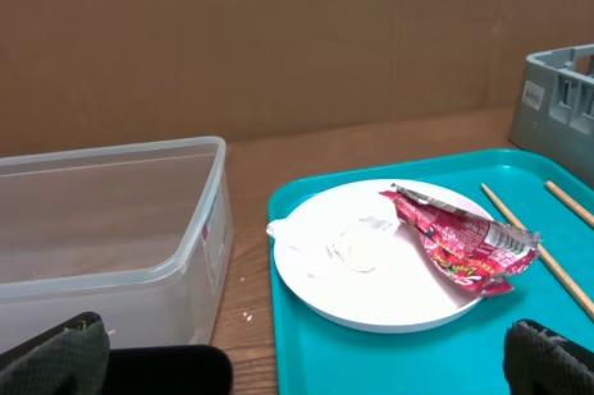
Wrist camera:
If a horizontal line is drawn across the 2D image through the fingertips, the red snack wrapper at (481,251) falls above it.
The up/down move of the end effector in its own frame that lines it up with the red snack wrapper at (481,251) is 11 cm down.
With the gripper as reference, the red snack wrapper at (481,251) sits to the right.
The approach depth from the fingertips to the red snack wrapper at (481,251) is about 19 cm.
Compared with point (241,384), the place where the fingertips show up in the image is higher.
